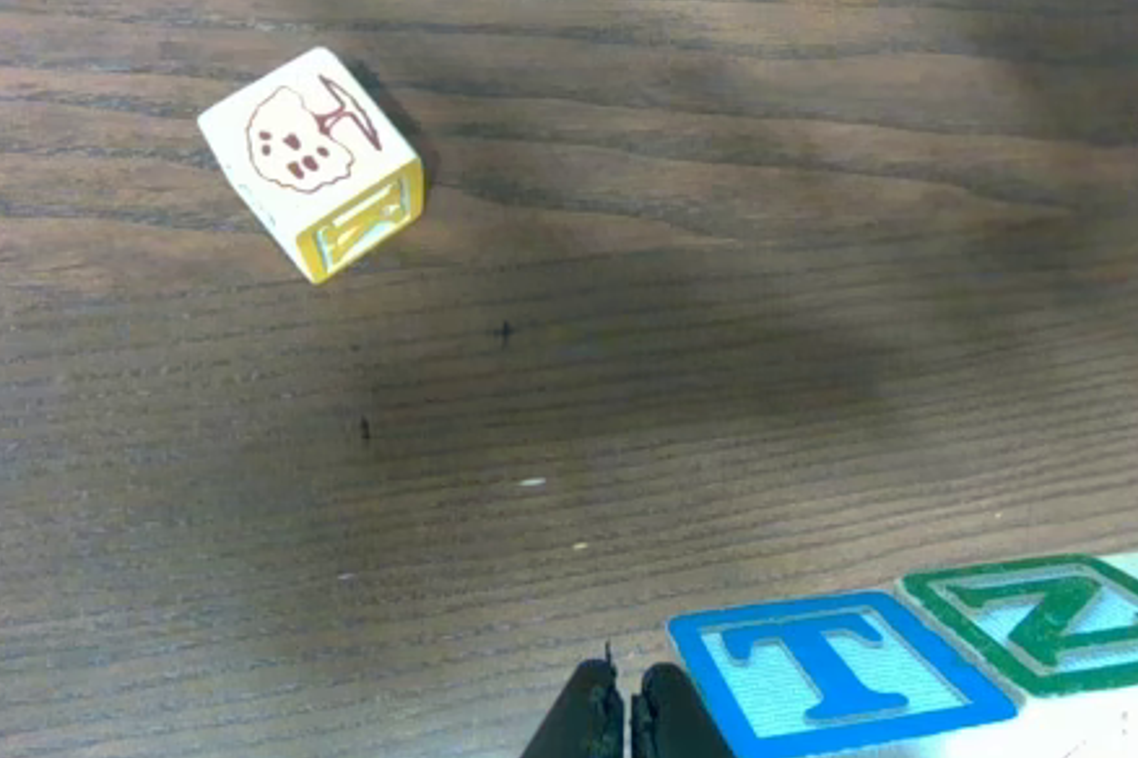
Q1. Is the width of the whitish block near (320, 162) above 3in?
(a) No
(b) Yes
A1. a

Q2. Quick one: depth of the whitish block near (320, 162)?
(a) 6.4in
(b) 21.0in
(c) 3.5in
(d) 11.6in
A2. a

